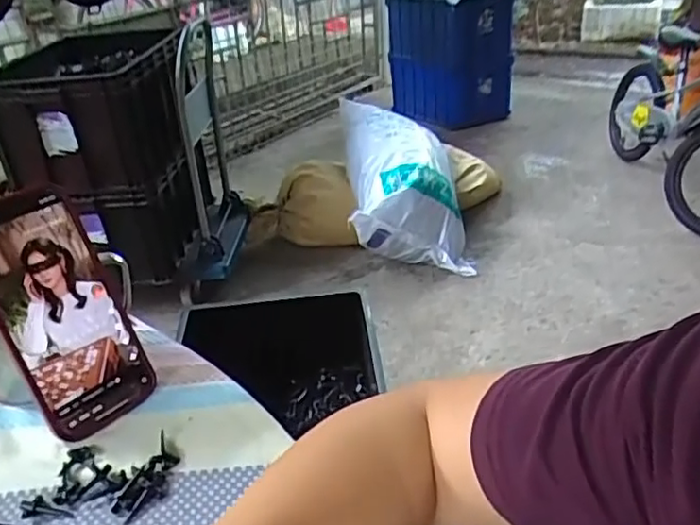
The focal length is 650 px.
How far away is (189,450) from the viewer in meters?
0.41

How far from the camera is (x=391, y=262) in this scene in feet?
7.52

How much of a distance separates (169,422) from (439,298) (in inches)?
66.30

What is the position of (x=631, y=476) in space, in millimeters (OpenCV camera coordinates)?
(111, 84, 258)

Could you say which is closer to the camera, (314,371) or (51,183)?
(314,371)

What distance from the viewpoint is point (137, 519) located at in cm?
36.4

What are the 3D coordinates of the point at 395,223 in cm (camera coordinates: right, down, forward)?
(14.6, -12.6, 209.4)

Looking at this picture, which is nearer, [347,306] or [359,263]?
[347,306]

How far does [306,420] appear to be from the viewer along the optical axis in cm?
147.6

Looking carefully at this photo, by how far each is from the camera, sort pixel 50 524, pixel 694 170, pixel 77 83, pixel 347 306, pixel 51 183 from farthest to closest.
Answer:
pixel 694 170 > pixel 51 183 > pixel 77 83 > pixel 347 306 > pixel 50 524

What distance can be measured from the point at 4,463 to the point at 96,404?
64 mm

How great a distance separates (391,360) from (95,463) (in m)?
1.43

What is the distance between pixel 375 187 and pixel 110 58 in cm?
104.9

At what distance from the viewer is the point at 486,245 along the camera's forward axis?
2336mm

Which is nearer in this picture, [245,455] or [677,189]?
[245,455]

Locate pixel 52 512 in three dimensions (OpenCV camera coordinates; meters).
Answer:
(-0.172, 0.144, 0.370)

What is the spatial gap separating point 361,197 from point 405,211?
0.801ft

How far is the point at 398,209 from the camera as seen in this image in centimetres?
209.2

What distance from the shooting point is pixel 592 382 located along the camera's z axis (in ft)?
0.95

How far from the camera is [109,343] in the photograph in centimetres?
44.1

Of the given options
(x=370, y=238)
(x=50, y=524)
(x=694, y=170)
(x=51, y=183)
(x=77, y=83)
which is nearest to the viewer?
(x=50, y=524)

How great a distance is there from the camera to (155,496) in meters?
0.38

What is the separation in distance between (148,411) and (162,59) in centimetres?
181.5
